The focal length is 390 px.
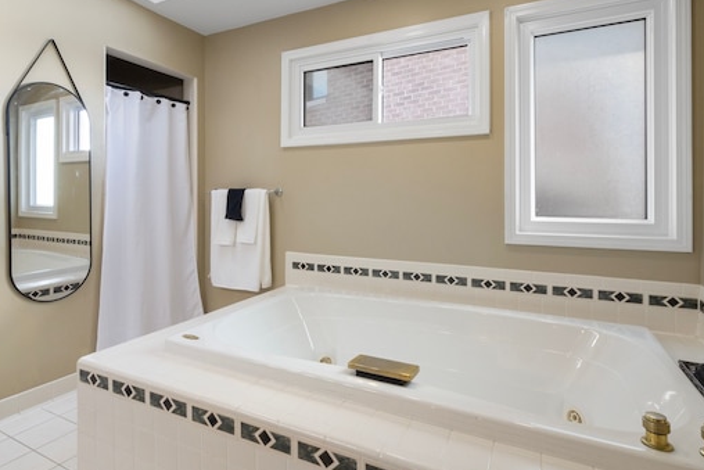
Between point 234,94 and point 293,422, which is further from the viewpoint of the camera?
point 234,94

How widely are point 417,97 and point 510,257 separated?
1076 millimetres

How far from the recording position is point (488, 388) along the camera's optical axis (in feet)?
6.21

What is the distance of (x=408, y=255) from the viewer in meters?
2.32

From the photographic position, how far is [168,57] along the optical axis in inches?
107

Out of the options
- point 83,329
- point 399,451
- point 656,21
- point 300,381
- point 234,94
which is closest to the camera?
point 399,451

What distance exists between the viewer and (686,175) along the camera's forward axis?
5.64 feet

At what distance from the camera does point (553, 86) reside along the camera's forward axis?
204 cm

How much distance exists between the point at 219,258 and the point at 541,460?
95.5 inches

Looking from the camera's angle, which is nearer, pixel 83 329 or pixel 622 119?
pixel 622 119

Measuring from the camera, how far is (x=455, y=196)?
7.13 ft

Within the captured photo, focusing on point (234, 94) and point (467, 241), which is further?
point (234, 94)

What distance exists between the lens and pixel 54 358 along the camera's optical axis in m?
2.22

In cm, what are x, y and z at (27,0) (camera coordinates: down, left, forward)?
(-121, 167, 197)

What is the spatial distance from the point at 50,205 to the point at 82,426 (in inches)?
52.2

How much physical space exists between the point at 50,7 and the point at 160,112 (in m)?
0.80

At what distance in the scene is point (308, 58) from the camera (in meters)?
2.57

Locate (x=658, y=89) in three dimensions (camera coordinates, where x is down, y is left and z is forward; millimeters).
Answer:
(-676, -1422, 1776)

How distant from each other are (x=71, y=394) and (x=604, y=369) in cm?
277

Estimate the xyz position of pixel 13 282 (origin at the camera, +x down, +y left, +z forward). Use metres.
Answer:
(0.24, 1.73, 2.01)

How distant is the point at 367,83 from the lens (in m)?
2.44

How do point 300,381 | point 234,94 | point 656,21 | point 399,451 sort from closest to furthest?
point 399,451 < point 300,381 < point 656,21 < point 234,94

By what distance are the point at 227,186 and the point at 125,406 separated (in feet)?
6.16
